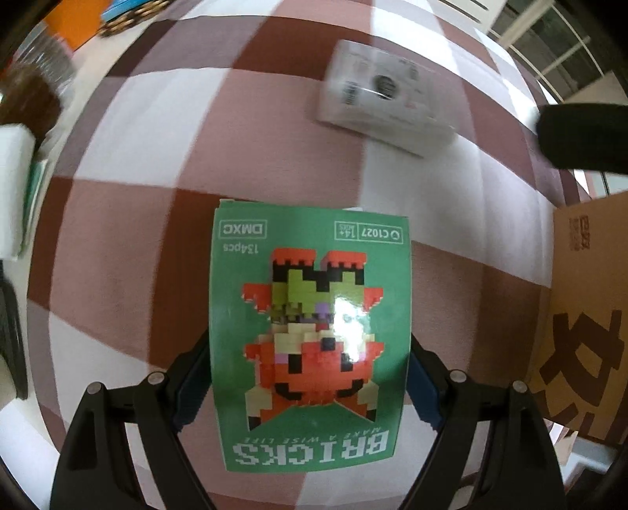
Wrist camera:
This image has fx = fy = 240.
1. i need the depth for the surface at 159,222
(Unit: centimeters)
approximately 12.0 centimeters
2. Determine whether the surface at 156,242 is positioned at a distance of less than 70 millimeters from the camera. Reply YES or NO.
NO
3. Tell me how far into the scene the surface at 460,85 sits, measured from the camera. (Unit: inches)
approximately 6.5 inches
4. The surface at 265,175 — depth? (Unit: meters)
approximately 0.130 meters
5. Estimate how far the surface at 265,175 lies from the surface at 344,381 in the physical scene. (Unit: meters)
approximately 0.112 meters
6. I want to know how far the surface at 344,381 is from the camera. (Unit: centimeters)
approximately 8.2 centimeters
